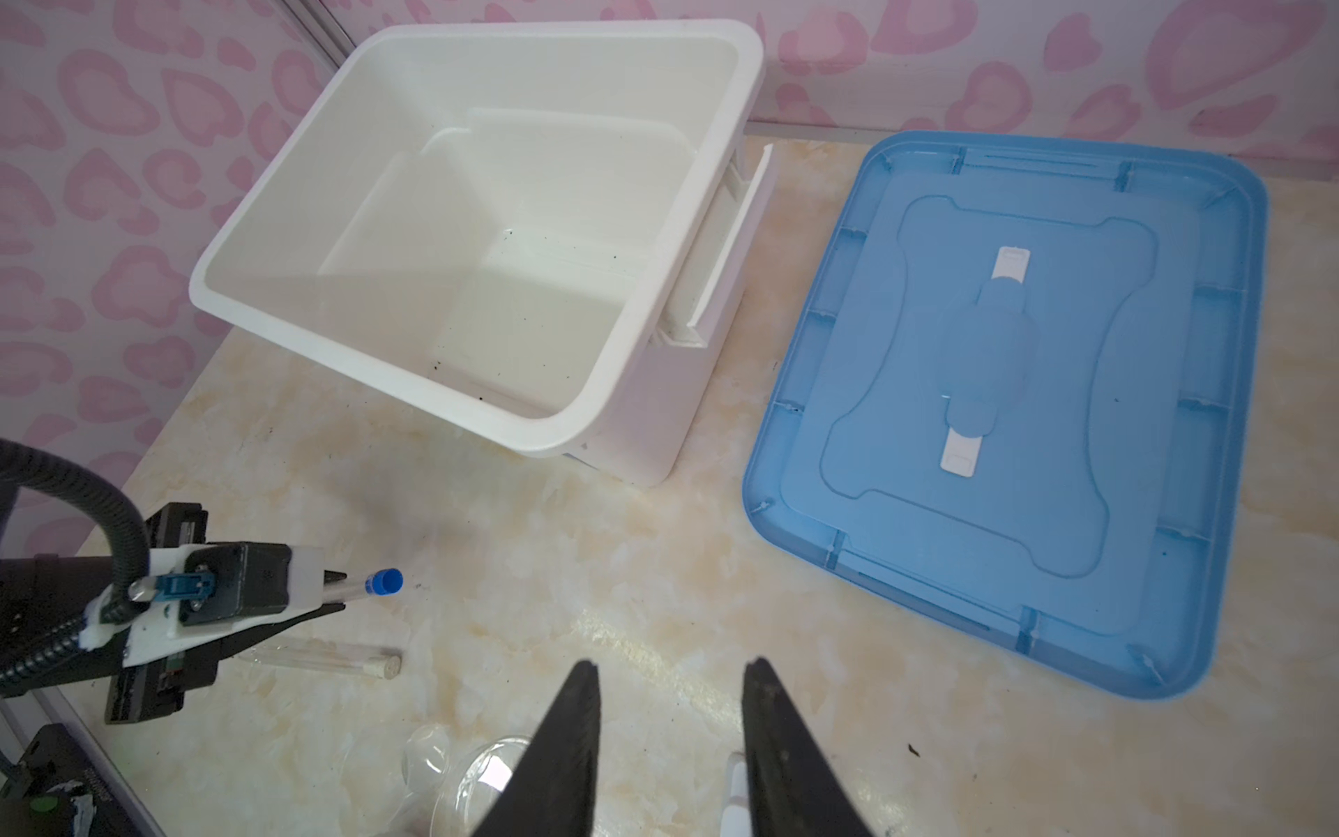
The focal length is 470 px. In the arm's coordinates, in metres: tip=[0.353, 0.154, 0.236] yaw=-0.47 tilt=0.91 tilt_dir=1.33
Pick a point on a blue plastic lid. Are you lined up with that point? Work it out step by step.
Blue plastic lid: pixel (997, 460)
Where the gripper would land if it went straight down: (762, 653)
Gap right in the picture ≈ 0.154 m
Gap up in the picture ≈ 0.102 m
Picture right, in the arm's axes = (cos(yaw), sin(yaw)) = (cos(-0.47), sin(-0.47)) = (0.892, -0.453)
Picture up, in the arm's axes = (-sin(yaw), cos(yaw)) = (0.453, 0.892)
Move = gap right · picture right + gap up · picture up = 0.154 · (0.892, -0.453) + 0.102 · (0.453, 0.892) = (0.184, 0.021) m
Goal = tip + move = (0.353, 0.154) + (0.184, 0.021) = (0.537, 0.175) m
Distance to move = √(0.184² + 0.021²) = 0.185 m
Lined up (within 0.02 m)? 0.185 ≥ 0.02, so no
